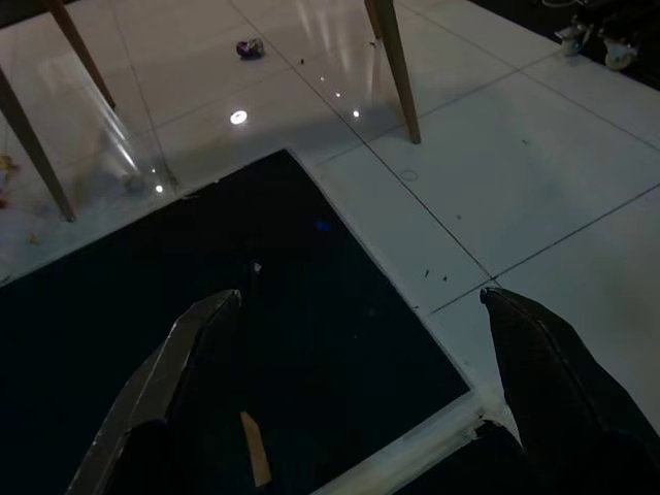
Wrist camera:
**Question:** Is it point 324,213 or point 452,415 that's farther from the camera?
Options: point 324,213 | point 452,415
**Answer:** point 324,213

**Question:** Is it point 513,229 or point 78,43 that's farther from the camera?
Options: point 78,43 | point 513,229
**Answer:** point 78,43

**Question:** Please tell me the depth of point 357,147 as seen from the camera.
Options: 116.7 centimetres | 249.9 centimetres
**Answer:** 116.7 centimetres

